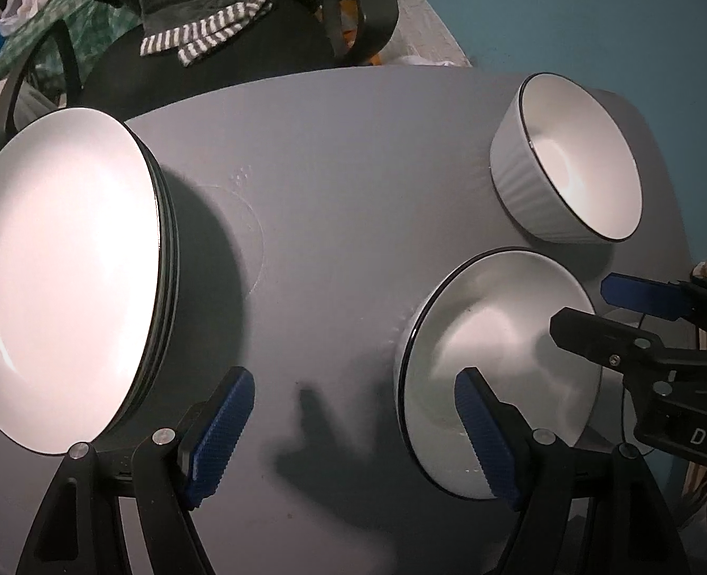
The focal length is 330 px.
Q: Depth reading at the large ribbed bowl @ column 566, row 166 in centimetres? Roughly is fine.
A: 18 cm
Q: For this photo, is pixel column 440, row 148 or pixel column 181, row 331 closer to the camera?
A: Pixel column 181, row 331
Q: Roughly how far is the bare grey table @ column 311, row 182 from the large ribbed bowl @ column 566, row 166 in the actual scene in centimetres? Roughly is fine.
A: 18 cm
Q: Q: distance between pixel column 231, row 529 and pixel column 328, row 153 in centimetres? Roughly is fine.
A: 24 cm
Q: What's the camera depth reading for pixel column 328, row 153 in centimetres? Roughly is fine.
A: 18 cm
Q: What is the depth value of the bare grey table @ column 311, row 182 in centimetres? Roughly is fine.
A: 18 cm
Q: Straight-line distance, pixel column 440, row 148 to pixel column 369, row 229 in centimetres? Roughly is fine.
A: 8 cm
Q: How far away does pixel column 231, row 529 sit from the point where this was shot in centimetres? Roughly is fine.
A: 15 cm
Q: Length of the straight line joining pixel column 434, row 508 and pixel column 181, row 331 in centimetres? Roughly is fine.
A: 19 cm
